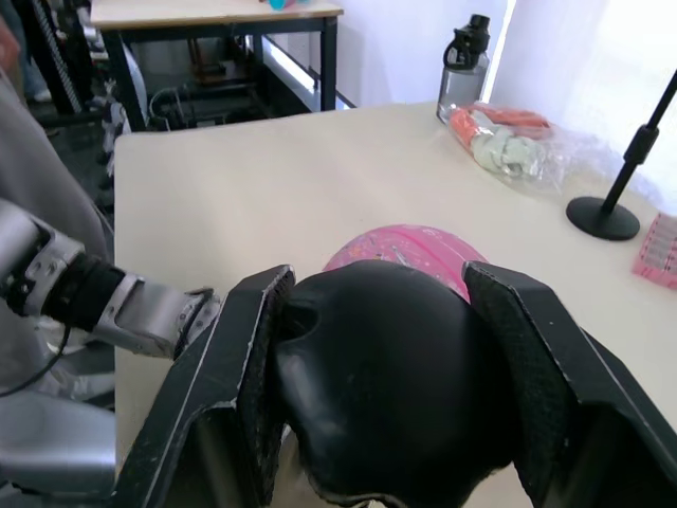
**Question:** does the camera sit more than 30 cm from point (465, 46)
Answer in JSON.
**Answer:** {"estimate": true}

**Question:** Distance of the black handle at (381, 382) from the lens? In centimeters, please. Answer in JSON.
**Answer:** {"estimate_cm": 6.7}

**Question:** Given point (376, 461) and point (494, 132), return the one farther from the camera. Answer in JSON.
**Answer:** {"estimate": "point (494, 132)"}

